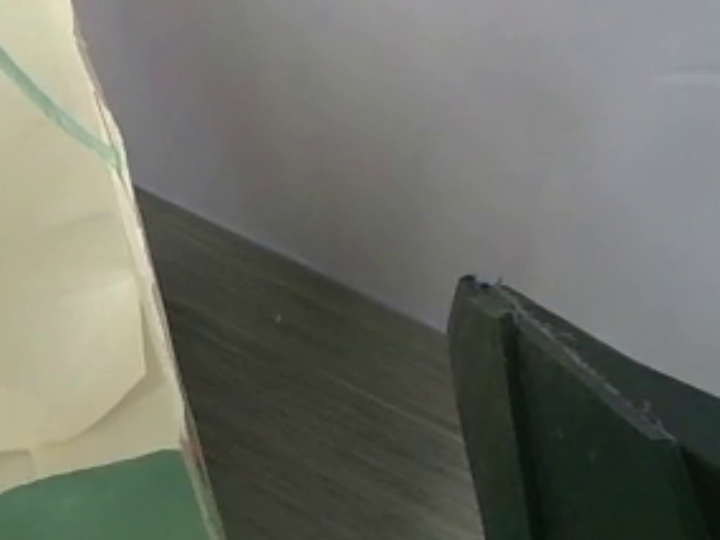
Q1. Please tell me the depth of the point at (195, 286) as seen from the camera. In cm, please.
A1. 48.3 cm

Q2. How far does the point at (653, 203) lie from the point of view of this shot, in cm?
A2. 31.5 cm

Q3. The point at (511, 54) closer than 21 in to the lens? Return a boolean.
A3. true

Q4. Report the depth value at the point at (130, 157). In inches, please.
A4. 19.5 in

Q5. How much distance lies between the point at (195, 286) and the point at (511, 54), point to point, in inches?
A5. 9.4 in

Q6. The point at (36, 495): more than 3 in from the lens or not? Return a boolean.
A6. true

